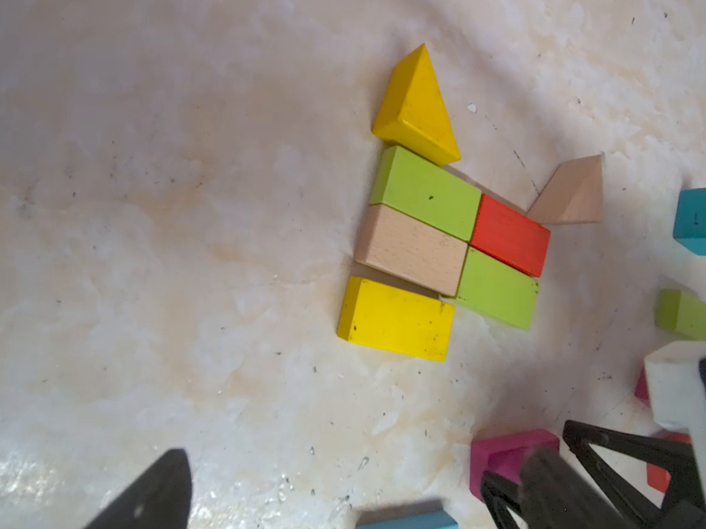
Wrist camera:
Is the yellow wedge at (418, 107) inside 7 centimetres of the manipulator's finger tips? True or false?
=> False
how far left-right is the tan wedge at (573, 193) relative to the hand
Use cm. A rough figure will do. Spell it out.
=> Right: thirteen centimetres
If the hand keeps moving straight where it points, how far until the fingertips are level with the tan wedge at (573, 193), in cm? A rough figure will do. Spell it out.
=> Eighteen centimetres
